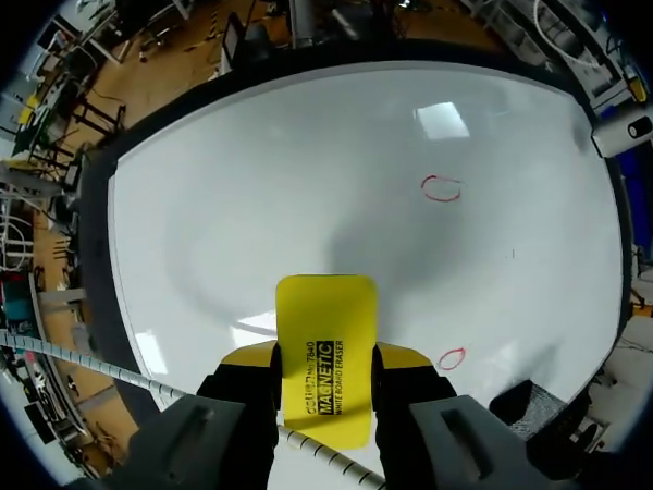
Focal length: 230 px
The spot at pixel (346,337) or the spot at pixel (394,299): which one is farther away from the camera?

spot at pixel (394,299)

How far are the spot at pixel (378,149) and the eraser seen at (323,354) from each other (cm)? Digits only.

16.8

Checking: how far is the eraser seen at (323,354) from my camera right now (cm)? Digits only.

9.2

Does the spot at pixel (292,313) appear closer to the camera than the spot at pixel (378,149) in this picture?

yes

What's the range from the camera to the spot at pixel (475,100) (cm)? Digits only.

18.4

distance from the spot at pixel (292,313) to the spot at pixel (218,210) (cm)? Digits only.

14.1

What's the distance to the spot at pixel (480,350) from the camera position (cm)? Digits only.

17.2

